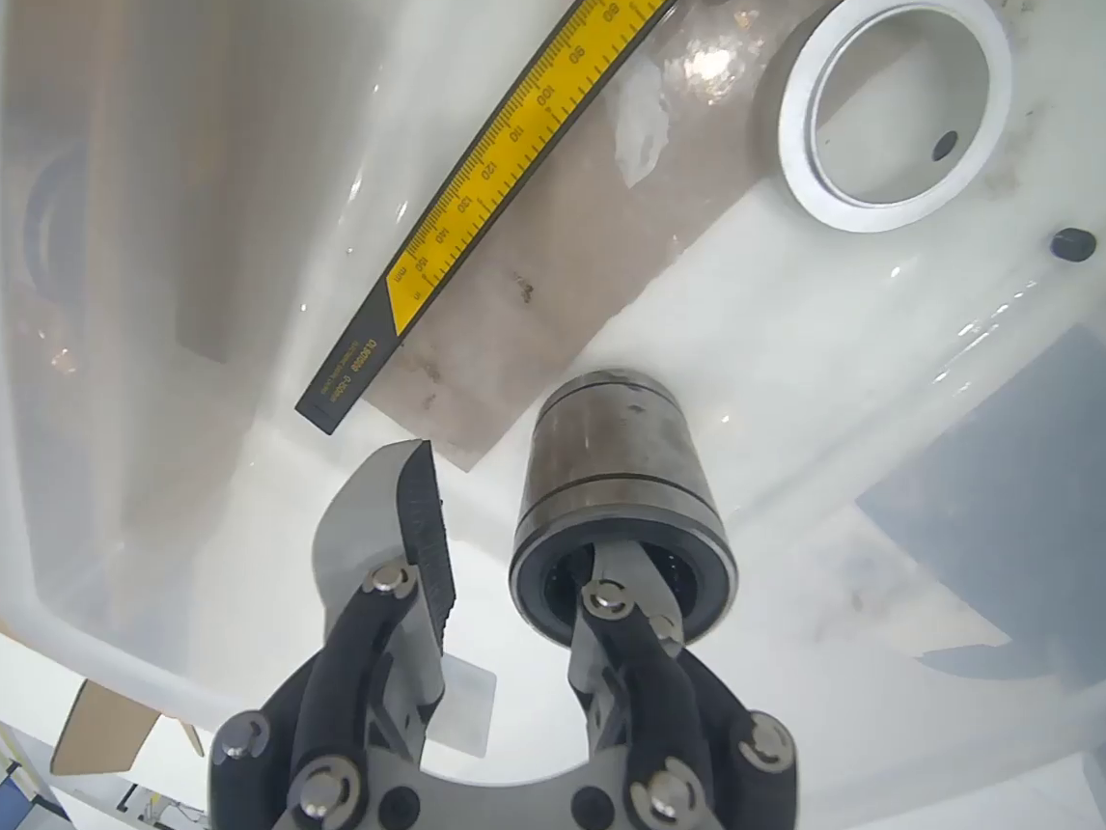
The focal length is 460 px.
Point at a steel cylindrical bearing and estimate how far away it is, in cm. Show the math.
Location: (612, 456)
Endpoints: (521, 509), (713, 504)
Apparent span = sqrt((713 - 521)^2 + (509 - 504)^2) = 192 px
Real span: about 4.6 cm
Depth = focal length * real span / apparent span = 460 * 4.6 / 192 = 11.0 cm
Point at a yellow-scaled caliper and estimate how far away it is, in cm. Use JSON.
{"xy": [505, 146], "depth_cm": 11.0}
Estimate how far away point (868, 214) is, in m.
0.104
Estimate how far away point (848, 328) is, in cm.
12.7
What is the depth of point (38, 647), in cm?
10.8
